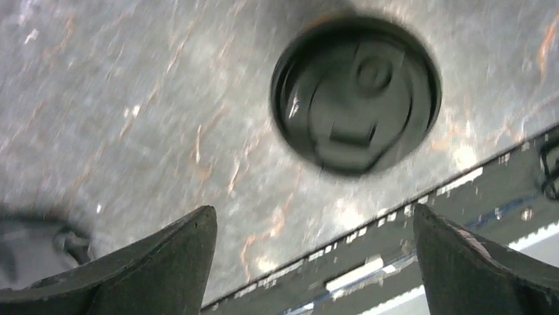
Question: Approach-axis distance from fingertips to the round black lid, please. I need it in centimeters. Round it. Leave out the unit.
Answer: 5

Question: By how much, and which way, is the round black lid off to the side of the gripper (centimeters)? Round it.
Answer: 2 to the right

